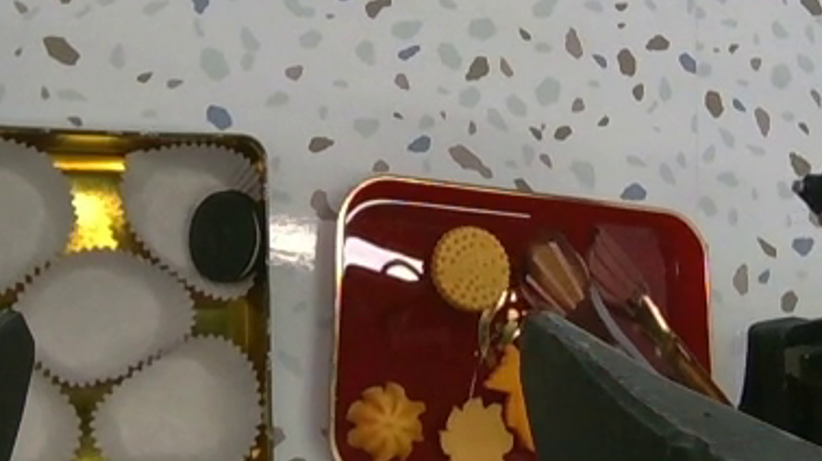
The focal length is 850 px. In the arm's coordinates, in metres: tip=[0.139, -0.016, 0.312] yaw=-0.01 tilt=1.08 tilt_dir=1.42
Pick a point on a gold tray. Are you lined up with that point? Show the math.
Gold tray: at (105, 216)
Spot straight below the gripper: (146, 358)
Gap right in the picture ≈ -0.023 m
Gap up in the picture ≈ 0.070 m
Picture right, in the arm's axes = (cos(yaw), sin(yaw)) = (cos(-0.01), sin(-0.01)) = (1.000, -0.010)
Picture up, in the arm's axes = (-sin(yaw), cos(yaw)) = (0.010, 1.000)
Move = gap right * picture right + gap up * picture up = -0.023 * (1.000, -0.010) + 0.070 * (0.010, 1.000) = (-0.022, 0.070) m
Target = tip + move = (0.139, -0.016) + (-0.022, 0.070) = (0.117, 0.054) m
Length of the move = sqrt((-0.022)^2 + 0.070^2) = 0.073 m
Lined up (within 0.02 m)? 0.073 >= 0.02, so no
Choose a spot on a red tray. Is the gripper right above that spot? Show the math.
Red tray: at (429, 379)
Spot straight below the gripper: (146, 358)
Gap right in the picture ≈ 0.157 m
Gap up in the picture ≈ -0.009 m
Picture right, in the arm's axes = (cos(yaw), sin(yaw)) = (cos(-0.01), sin(-0.01)) = (1.000, -0.010)
Picture up, in the arm's axes = (-sin(yaw), cos(yaw)) = (0.010, 1.000)
Move = gap right * picture right + gap up * picture up = 0.157 * (1.000, -0.010) + (-0.009) * (0.010, 1.000) = (0.157, -0.011) m
Target = tip + move = (0.139, -0.016) + (0.157, -0.011) = (0.296, -0.027) m
Length of the move = sqrt(0.157^2 + (-0.011)^2) = 0.157 m
Lined up (within 0.02 m)? 0.157 >= 0.02, so no
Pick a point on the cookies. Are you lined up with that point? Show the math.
Cookies: at (472, 268)
Spot straight below the gripper: (146, 358)
Gap right in the picture ≈ 0.182 m
Gap up in the picture ≈ 0.052 m
Picture right, in the arm's axes = (cos(yaw), sin(yaw)) = (cos(-0.01), sin(-0.01)) = (1.000, -0.010)
Picture up, in the arm's axes = (-sin(yaw), cos(yaw)) = (0.010, 1.000)
Move = gap right * picture right + gap up * picture up = 0.182 * (1.000, -0.010) + 0.052 * (0.010, 1.000) = (0.183, 0.050) m
Target = tip + move = (0.139, -0.016) + (0.183, 0.050) = (0.322, 0.034) m
Length of the move = sqrt(0.183^2 + 0.050^2) = 0.190 m
Lined up (within 0.02 m)? 0.190 >= 0.02, so no
